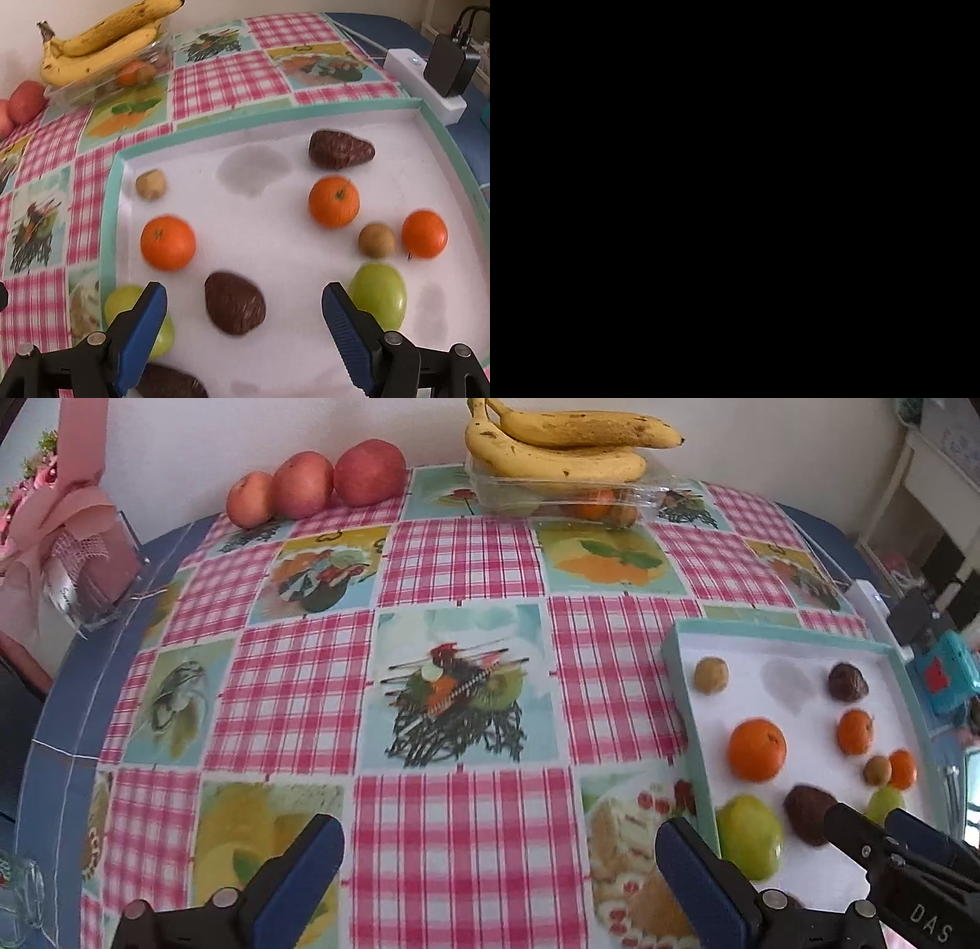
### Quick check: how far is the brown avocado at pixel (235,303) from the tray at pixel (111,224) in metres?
0.116

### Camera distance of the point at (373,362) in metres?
0.059

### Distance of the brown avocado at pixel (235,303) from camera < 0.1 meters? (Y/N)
N

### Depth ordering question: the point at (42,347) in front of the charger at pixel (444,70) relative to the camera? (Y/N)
Y

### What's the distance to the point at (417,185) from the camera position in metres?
0.190

